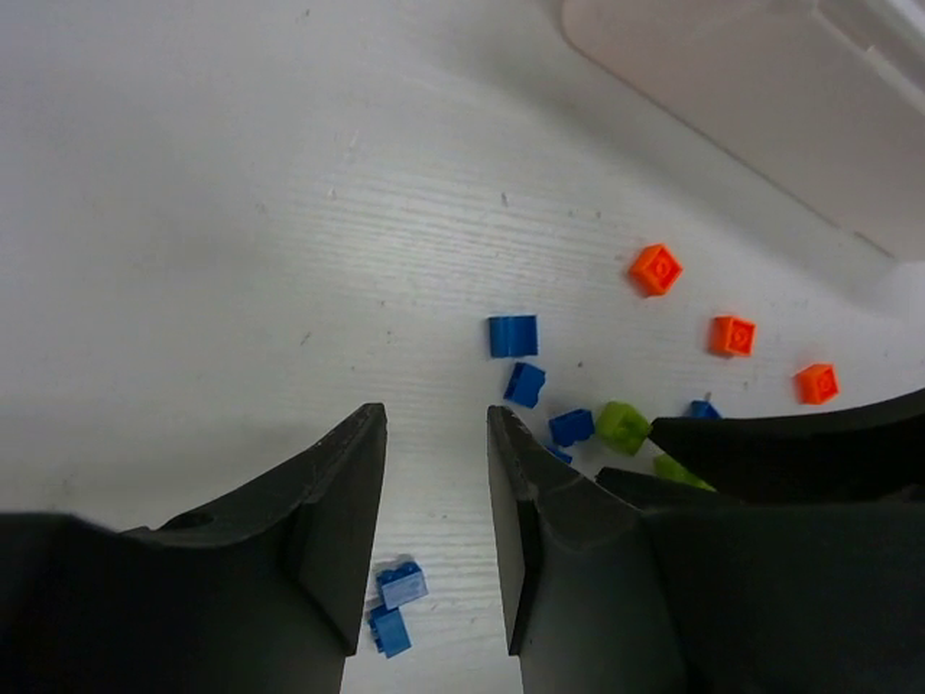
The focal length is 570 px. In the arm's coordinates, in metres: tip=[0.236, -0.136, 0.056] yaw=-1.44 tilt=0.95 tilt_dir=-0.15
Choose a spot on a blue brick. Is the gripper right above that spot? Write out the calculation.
Blue brick: at (399, 584)
Spot straight below the gripper: (391, 402)
Offset right in the picture ≈ 0.002 m
Offset up in the picture ≈ -0.065 m
Picture right, in the arm's axes = (cos(yaw), sin(yaw)) = (cos(-1.44), sin(-1.44)) = (0.130, -0.991)
Picture up, in the arm's axes = (-sin(yaw), cos(yaw)) = (0.991, 0.130)
Move = offset right · picture right + offset up · picture up = 0.002 · (0.130, -0.991) + (-0.065) · (0.991, 0.130) = (-0.064, -0.010) m
Goal = tip + move = (0.236, -0.136) + (-0.064, -0.010) = (0.172, -0.146) m
Length of the move = √((-0.064)² + (-0.010)²) = 0.065 m
Lined up (within 0.02 m)? 0.065 ≥ 0.02, so no
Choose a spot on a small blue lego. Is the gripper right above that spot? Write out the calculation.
Small blue lego: at (525, 383)
Spot straight below the gripper: (391, 402)
Offset right in the picture ≈ 0.051 m
Offset up in the picture ≈ 0.005 m
Picture right, in the arm's axes = (cos(yaw), sin(yaw)) = (cos(-1.44), sin(-1.44)) = (0.130, -0.991)
Picture up, in the arm's axes = (-sin(yaw), cos(yaw)) = (0.991, 0.130)
Move = offset right · picture right + offset up · picture up = 0.051 · (0.130, -0.991) + 0.005 · (0.991, 0.130) = (0.012, -0.050) m
Goal = tip + move = (0.236, -0.136) + (0.012, -0.050) = (0.248, -0.186) m
Length of the move = √(0.012² + (-0.050)²) = 0.051 m
Lined up (within 0.02 m)? 0.051 ≥ 0.02, so no
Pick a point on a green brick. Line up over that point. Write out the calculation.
Green brick: at (622, 427)
Spot straight below the gripper: (391, 402)
Offset right in the picture ≈ 0.093 m
Offset up in the picture ≈ -0.013 m
Picture right, in the arm's axes = (cos(yaw), sin(yaw)) = (cos(-1.44), sin(-1.44)) = (0.130, -0.991)
Picture up, in the arm's axes = (-sin(yaw), cos(yaw)) = (0.991, 0.130)
Move = offset right · picture right + offset up · picture up = 0.093 · (0.130, -0.991) + (-0.013) · (0.991, 0.130) = (-0.001, -0.094) m
Goal = tip + move = (0.236, -0.136) + (-0.001, -0.094) = (0.235, -0.230) m
Length of the move = √((-0.001)² + (-0.094)²) = 0.094 m
Lined up before moving (within 0.02 m)? 0.094 ≥ 0.02, so no
